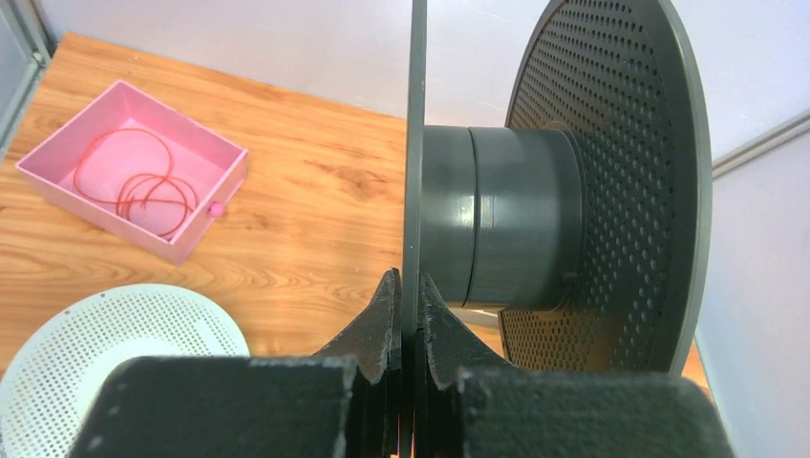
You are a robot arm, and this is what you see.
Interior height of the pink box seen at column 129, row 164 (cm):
6.8 centimeters
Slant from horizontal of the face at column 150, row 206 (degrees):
3°
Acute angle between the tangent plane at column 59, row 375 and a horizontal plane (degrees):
2°
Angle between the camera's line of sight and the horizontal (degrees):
57°
